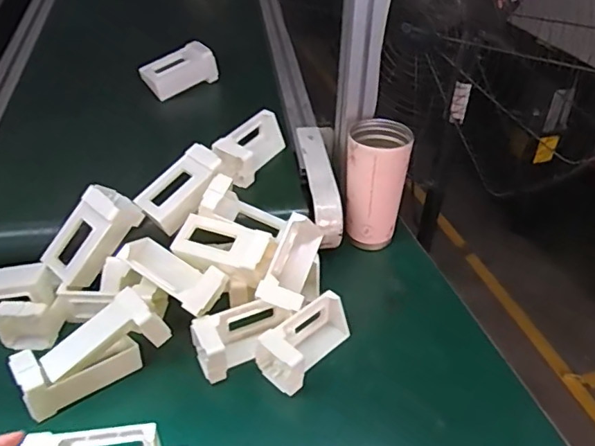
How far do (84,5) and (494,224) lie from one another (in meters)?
1.480

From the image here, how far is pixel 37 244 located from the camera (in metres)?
0.623

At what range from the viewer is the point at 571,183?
6.712ft

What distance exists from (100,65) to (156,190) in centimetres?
63.0

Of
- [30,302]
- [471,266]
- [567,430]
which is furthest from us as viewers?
[471,266]

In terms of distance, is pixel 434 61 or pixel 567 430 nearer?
pixel 434 61

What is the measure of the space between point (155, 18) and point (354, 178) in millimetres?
909

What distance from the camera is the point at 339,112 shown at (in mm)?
711

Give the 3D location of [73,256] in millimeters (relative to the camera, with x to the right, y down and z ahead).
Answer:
(-248, 37, 602)

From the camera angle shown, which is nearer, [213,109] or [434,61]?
[434,61]

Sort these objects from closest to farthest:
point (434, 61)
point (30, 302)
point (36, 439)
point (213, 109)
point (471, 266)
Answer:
point (36, 439), point (30, 302), point (434, 61), point (213, 109), point (471, 266)

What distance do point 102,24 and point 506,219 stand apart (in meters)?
1.476

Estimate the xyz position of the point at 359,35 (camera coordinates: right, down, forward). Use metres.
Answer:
(0.076, -0.230, 0.642)

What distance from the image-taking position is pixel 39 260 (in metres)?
0.617

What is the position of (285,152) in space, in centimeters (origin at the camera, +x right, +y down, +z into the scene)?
(-1.7, -10.0, 75.1)

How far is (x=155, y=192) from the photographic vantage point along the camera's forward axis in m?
0.649

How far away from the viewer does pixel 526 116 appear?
5.340 feet

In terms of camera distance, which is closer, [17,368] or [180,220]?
[17,368]

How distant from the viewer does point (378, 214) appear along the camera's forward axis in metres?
0.693

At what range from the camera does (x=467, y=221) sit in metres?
1.899

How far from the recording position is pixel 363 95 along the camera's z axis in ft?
2.271

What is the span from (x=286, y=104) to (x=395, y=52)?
0.198 metres

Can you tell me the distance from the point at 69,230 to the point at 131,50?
0.781 metres
